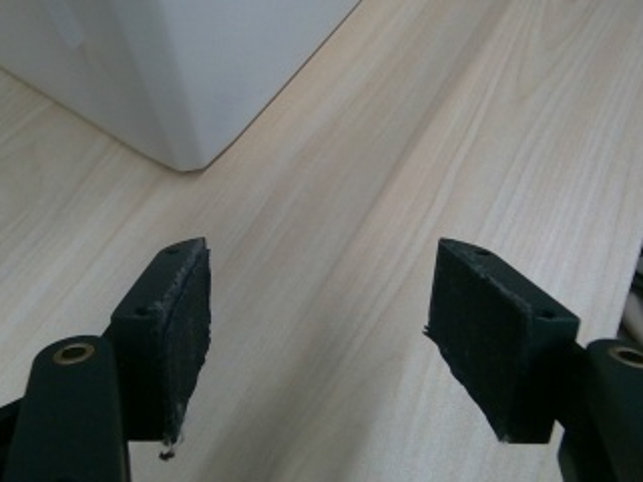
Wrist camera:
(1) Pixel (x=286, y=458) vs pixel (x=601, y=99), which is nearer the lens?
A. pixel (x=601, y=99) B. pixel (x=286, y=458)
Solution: B
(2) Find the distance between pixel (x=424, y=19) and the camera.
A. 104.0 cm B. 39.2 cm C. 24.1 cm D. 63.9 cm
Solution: C
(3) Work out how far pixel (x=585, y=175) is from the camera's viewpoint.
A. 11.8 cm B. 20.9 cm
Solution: B
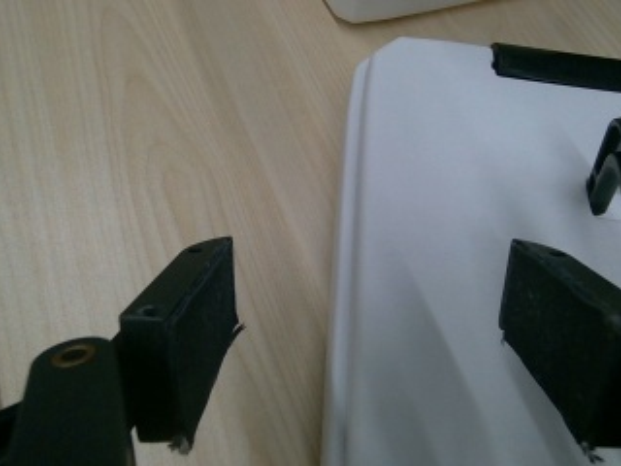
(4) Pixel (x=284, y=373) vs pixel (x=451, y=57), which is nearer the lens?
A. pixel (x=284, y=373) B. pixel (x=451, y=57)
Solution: A
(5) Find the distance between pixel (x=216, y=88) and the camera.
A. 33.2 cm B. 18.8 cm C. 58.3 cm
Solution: B
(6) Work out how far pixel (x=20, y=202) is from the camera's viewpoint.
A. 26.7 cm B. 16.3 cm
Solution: B
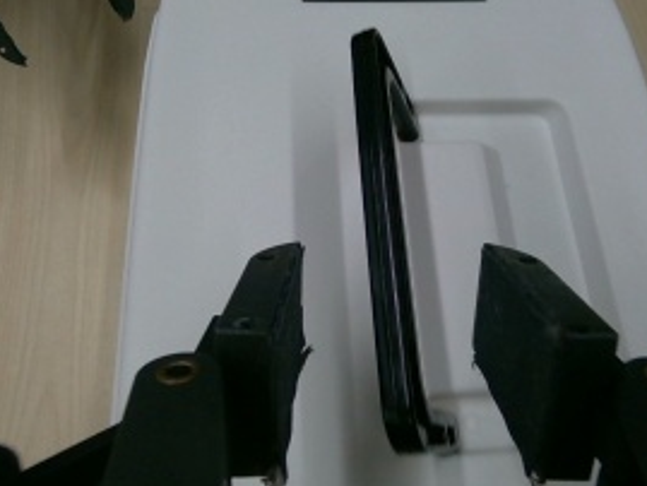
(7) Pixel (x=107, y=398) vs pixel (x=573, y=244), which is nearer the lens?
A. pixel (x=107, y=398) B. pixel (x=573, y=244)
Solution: B
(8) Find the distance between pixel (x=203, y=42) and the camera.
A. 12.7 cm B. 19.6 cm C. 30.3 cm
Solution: B
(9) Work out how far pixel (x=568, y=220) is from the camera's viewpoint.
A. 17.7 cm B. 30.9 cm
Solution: A
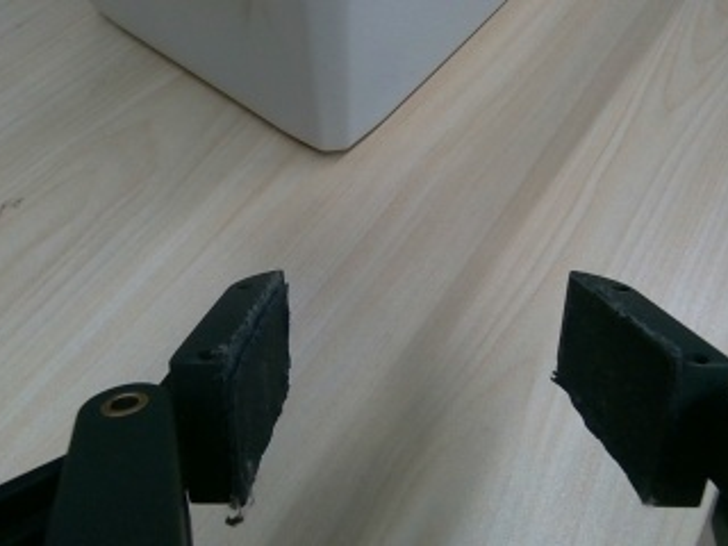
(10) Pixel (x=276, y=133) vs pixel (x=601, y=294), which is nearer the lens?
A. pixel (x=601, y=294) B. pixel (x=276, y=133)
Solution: A
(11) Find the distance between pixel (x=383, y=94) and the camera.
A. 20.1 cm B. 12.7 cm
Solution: A
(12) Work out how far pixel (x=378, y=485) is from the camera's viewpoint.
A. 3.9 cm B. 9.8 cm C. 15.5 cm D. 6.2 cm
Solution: C
